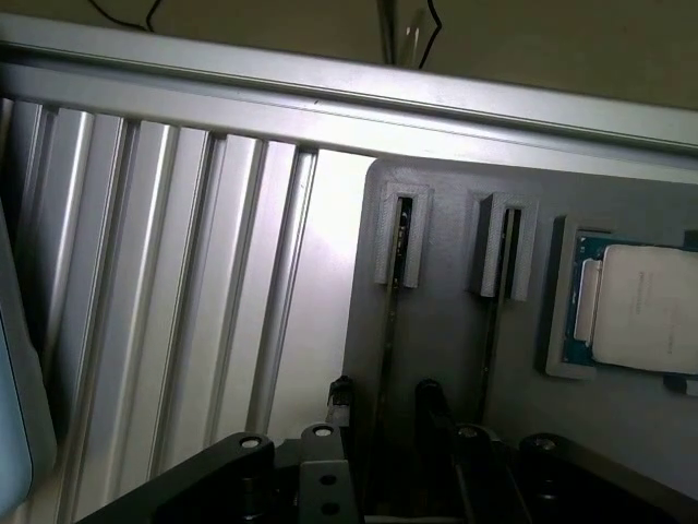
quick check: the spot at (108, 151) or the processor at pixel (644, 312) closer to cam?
The processor at pixel (644, 312).
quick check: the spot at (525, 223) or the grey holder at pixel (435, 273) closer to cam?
The spot at (525, 223).
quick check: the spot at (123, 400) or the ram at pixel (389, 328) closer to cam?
The ram at pixel (389, 328).
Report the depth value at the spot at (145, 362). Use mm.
About 189 mm.
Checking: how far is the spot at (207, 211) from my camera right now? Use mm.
About 188 mm.
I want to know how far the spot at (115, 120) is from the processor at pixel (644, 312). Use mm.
About 224 mm.
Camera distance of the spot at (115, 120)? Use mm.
About 188 mm.
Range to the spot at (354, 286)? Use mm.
About 170 mm.
